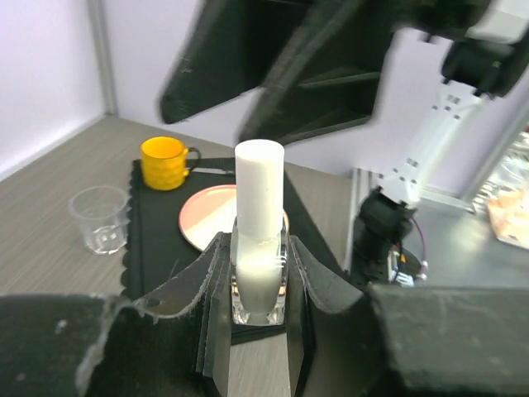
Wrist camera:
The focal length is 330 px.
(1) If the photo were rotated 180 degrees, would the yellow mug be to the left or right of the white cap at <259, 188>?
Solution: right
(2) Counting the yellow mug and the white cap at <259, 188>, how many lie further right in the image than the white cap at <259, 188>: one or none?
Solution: none
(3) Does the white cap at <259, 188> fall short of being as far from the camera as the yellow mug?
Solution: yes
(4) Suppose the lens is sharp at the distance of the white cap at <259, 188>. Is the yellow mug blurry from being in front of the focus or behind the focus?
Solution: behind the focus
